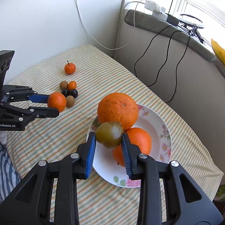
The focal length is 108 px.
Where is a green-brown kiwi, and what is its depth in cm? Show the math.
Position in the image: (109, 132)
Endpoints: (95, 132), (121, 137)
Span in pixels = sqrt((121 - 95)**2 + (137 - 132)**2) = 26 px
Physical span ~ 2.8 cm
Distance = focal length * physical span / span in pixels = 108 * 2.8 / 26 = 11.6 cm
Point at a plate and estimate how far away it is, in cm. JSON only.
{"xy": [160, 123], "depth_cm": 22.2}
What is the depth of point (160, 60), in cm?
36.9
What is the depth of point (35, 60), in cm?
33.2
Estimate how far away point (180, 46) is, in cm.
27.0
